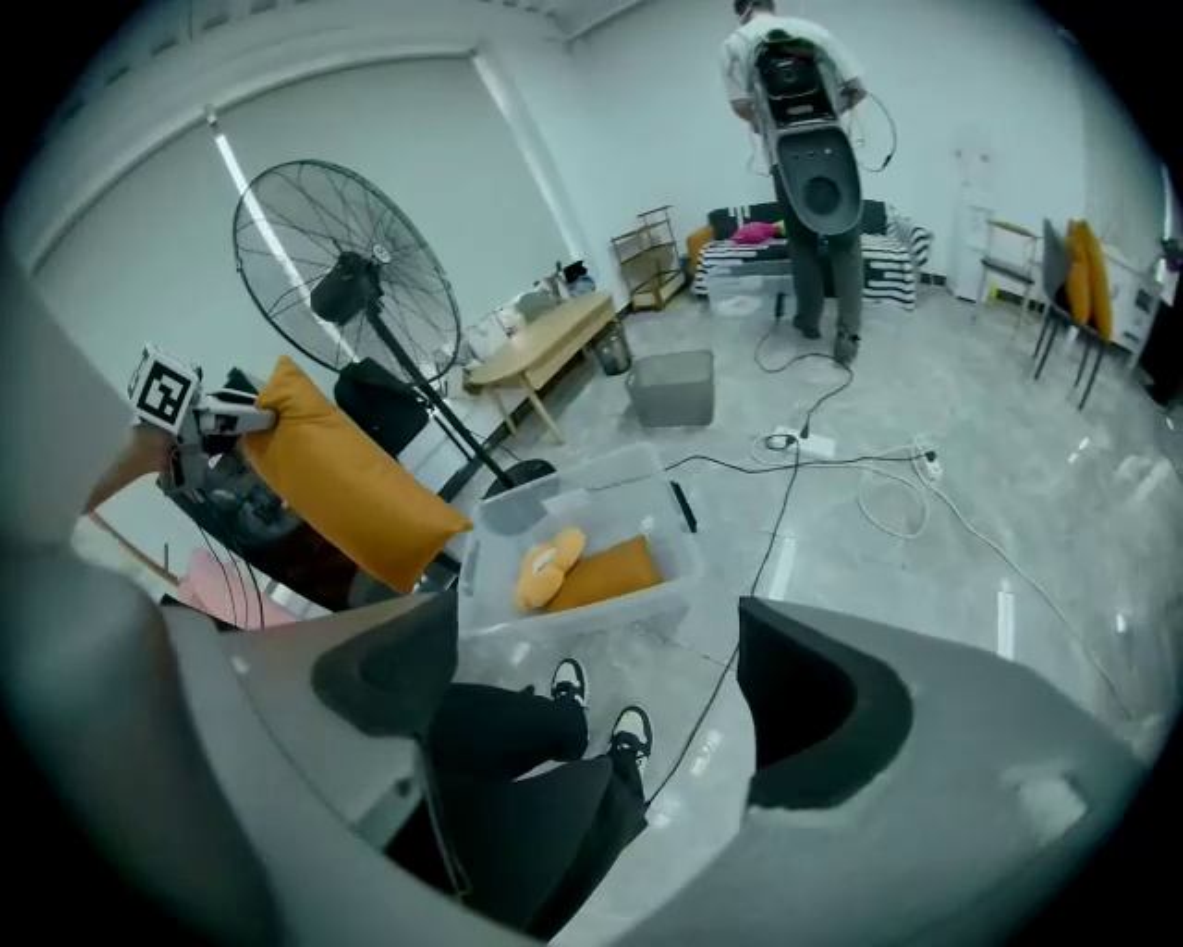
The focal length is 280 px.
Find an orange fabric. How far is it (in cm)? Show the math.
Position in the image: (625, 570)
Edges: (553, 597), (651, 559)
Apparent span = √((651 − 553)² + (597 − 559)²) = 105 px
Actual span ≈ 29.5 cm
Distance = focal length × actual span / apparent span = 280 × 29.5 / 105 = 78.7 cm
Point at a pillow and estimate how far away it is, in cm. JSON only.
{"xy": [352, 491], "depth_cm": 29.7}
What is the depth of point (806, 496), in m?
0.745
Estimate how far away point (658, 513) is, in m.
0.863
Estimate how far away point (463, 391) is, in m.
1.331
